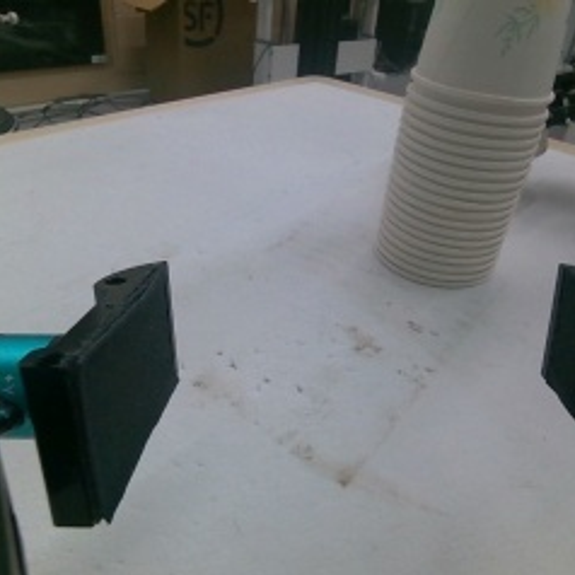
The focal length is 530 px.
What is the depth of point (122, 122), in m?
0.464
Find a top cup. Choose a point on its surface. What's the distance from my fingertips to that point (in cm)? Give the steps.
Where the fingertips would meet: pixel (358, 324), depth ≈ 11.4 cm
Top cup: pixel (494, 39), depth ≈ 22.7 cm
Ahead = object depth - fingertip depth = 22.7 - 11.4 = 11.3 cm
Right of the fingertips ≈ 6.9 cm
Down from the fingertips ≈ -11.6 cm
Straight-line distance = sqrt(ahead^2 + right^2 + down^2) = sqrt(11.3^2 + 6.9^2 + (-11.6)^2) = 17.6 cm
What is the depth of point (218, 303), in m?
0.258
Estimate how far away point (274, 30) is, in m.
2.211
